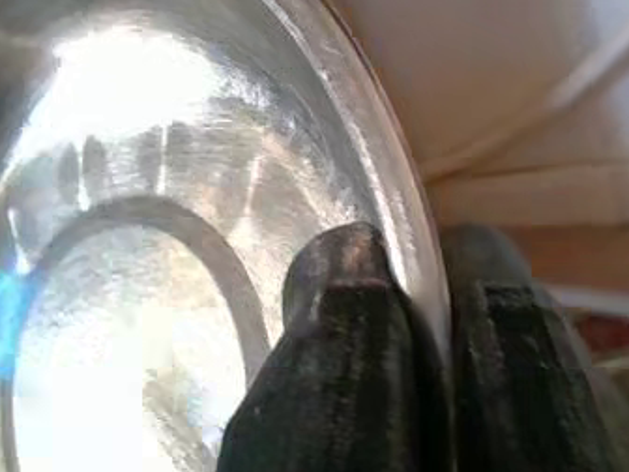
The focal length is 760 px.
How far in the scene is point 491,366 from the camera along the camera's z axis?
6.6 cm

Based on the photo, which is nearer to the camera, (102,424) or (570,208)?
(102,424)

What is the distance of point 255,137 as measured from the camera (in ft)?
0.411

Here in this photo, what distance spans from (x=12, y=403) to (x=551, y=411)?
135 mm

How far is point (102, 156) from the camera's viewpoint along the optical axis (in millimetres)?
151

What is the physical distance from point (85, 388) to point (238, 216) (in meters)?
0.052

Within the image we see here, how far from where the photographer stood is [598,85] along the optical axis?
0.354 metres

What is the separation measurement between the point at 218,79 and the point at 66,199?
50 mm

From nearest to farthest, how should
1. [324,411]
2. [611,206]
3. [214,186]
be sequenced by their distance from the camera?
[324,411] → [214,186] → [611,206]

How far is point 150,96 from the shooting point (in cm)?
14.1

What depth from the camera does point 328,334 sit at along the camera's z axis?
70 mm

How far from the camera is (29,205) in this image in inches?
6.48

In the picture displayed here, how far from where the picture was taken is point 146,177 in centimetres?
14.3

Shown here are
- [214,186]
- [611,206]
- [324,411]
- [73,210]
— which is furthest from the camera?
[611,206]

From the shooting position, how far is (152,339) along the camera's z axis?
0.141 metres

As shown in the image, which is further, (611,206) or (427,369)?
(611,206)

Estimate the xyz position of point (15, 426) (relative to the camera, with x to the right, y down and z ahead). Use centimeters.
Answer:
(-6.4, 4.1, 16.4)

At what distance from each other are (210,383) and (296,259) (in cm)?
4.5

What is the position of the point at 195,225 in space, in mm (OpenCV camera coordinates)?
(-21, -2, 135)

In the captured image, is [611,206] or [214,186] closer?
[214,186]

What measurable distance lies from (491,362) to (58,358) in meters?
0.115

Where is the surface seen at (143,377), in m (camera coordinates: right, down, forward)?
(-0.032, 0.026, 0.142)

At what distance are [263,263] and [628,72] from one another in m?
0.281
